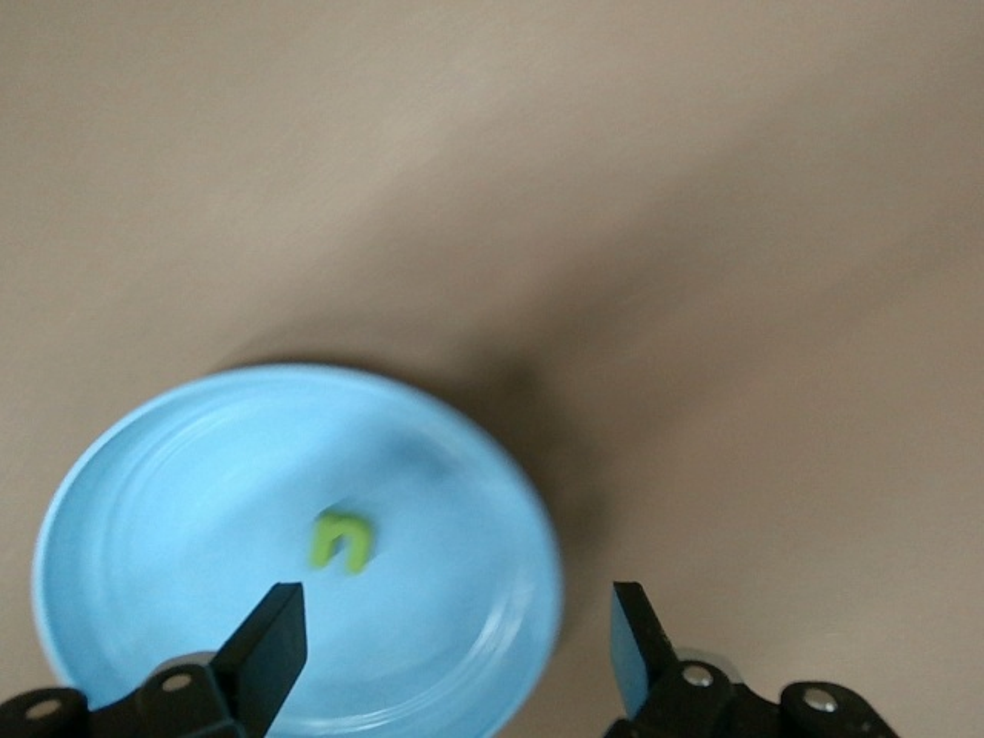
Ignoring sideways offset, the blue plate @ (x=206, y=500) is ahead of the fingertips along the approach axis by 0.069 m.
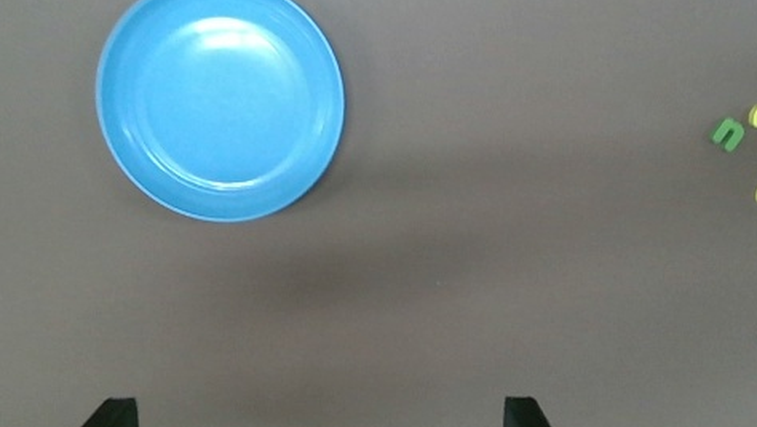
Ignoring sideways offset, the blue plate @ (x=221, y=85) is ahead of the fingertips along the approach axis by 0.354 m.
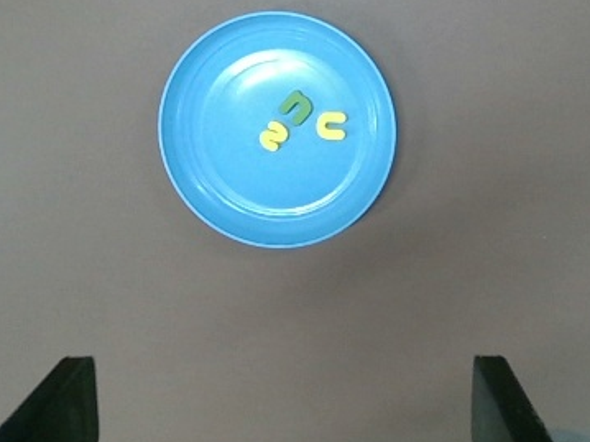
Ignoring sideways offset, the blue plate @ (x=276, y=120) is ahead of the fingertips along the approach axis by 0.378 m.
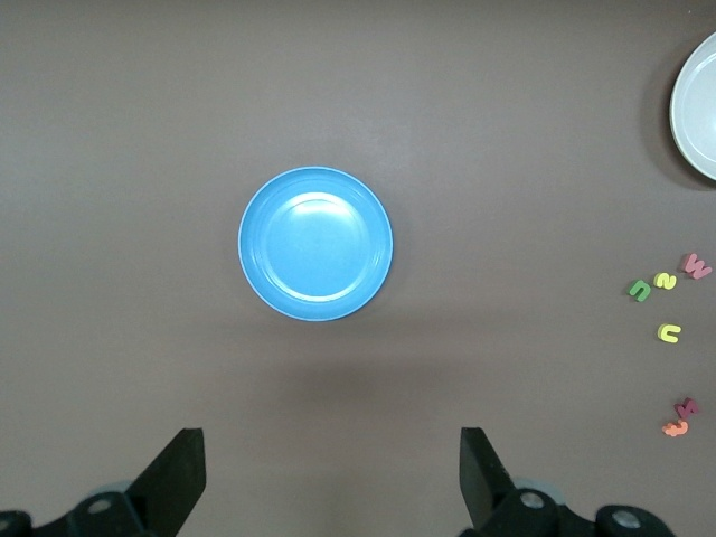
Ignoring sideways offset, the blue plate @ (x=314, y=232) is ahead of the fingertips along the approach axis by 0.410 m.
